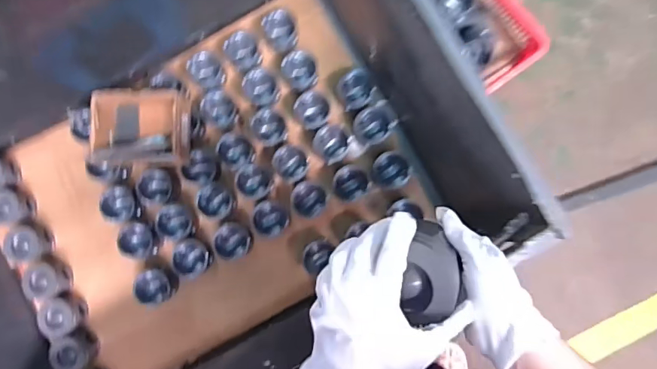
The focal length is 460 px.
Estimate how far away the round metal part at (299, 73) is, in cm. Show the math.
Edges: (299, 49), (299, 92)
Physical size ≈ 10.6 cm
Size in the image = 92 − 49 = 43 px
Depth = focal length × physical size / size in the image = 460 × 10.6 / 43 = 113.4 cm
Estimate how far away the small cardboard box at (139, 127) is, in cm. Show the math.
Edges: (90, 127), (190, 127)
Physical size ≈ 23.8 cm
Size in the image = 190 − 90 = 100 px
Depth = focal length × physical size / size in the image = 460 × 23.8 / 100 = 109.5 cm
